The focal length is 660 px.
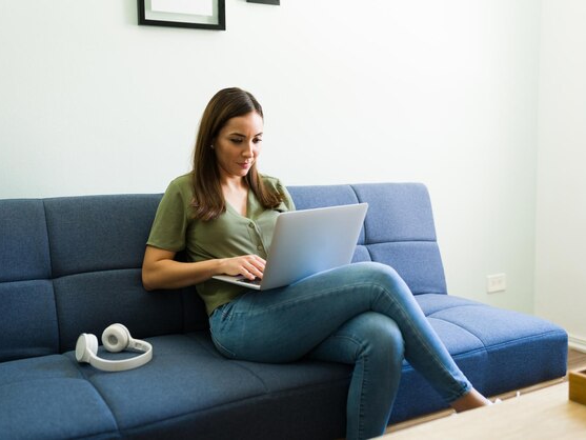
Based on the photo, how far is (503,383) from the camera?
2.12 meters

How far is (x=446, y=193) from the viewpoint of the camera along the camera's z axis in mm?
3235

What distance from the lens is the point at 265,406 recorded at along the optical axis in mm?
1642

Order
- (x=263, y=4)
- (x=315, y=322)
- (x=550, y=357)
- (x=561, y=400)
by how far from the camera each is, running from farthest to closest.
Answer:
(x=263, y=4)
(x=550, y=357)
(x=315, y=322)
(x=561, y=400)

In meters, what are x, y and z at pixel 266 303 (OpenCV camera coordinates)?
(-0.07, 0.23, 1.85)

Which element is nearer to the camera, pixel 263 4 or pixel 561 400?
pixel 561 400

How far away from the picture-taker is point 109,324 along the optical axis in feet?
6.61

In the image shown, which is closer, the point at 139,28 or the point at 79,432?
the point at 79,432

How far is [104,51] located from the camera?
2.32 metres

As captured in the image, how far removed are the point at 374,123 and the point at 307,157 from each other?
39 cm

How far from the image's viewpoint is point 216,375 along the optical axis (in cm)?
170

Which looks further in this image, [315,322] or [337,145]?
[337,145]

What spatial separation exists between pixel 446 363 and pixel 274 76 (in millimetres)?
1432

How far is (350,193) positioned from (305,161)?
332mm

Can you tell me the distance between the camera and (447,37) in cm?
316

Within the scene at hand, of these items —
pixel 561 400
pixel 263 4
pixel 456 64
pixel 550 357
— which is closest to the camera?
pixel 561 400

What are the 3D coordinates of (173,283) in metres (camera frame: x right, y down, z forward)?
(-0.36, 0.19, 2.01)

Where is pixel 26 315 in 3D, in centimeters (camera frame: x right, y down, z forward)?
(-77, 28, 191)

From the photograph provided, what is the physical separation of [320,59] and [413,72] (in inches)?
20.4

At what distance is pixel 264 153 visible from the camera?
2.69m

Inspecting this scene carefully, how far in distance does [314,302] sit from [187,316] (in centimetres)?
53

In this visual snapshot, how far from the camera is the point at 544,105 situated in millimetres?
3447

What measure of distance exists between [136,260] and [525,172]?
7.34 feet
